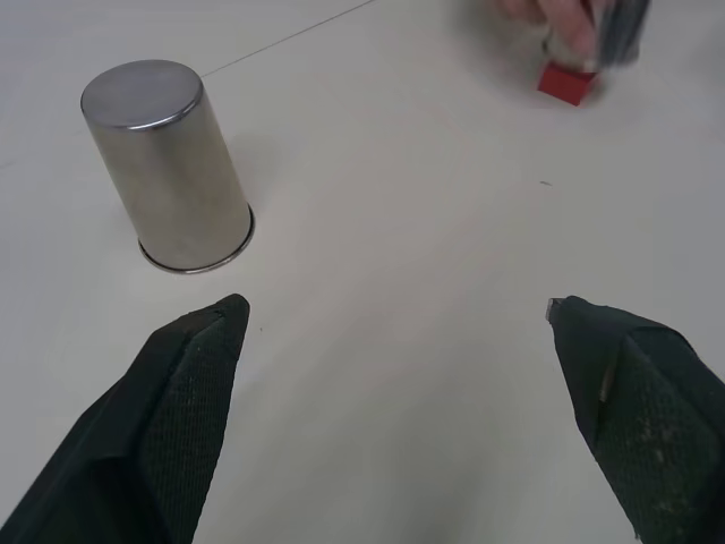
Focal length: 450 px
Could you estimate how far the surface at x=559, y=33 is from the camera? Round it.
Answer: about 27 centimetres
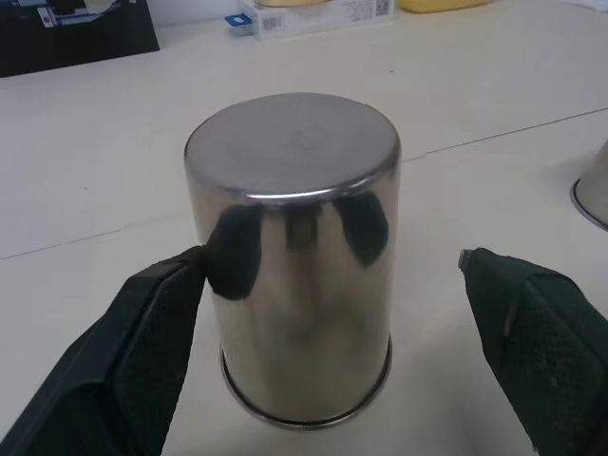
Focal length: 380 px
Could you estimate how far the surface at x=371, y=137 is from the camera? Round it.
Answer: about 9 centimetres
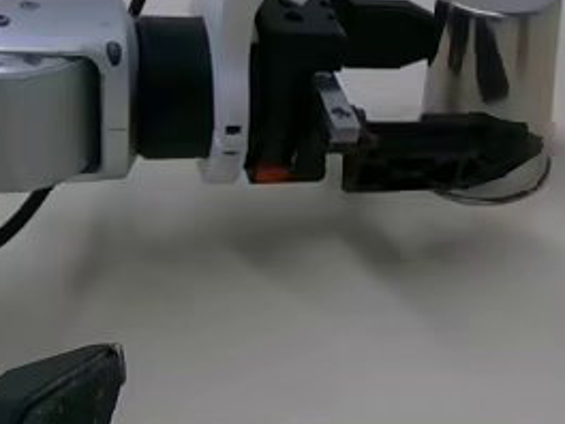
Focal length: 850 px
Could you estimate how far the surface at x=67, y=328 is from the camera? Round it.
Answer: about 30 centimetres
